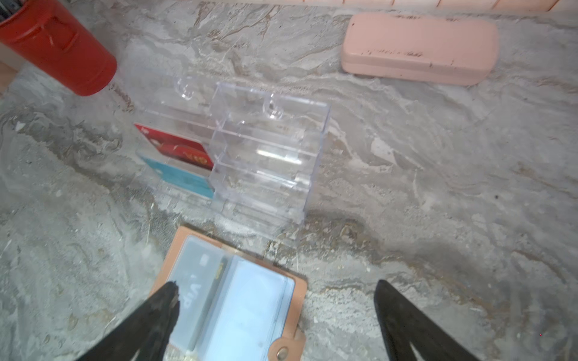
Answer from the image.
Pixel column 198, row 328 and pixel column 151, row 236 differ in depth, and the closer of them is pixel column 198, row 328.
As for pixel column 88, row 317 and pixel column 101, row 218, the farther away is pixel column 101, row 218.
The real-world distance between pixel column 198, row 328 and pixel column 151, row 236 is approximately 11.7 centimetres.
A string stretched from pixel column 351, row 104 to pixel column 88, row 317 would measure 40.0 centimetres.
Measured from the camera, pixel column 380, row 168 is 23.4 centimetres away.
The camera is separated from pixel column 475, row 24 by 23.6 centimetres.
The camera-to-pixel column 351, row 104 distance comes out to 26.6 centimetres.
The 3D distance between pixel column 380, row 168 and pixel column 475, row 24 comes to 19.4 centimetres.
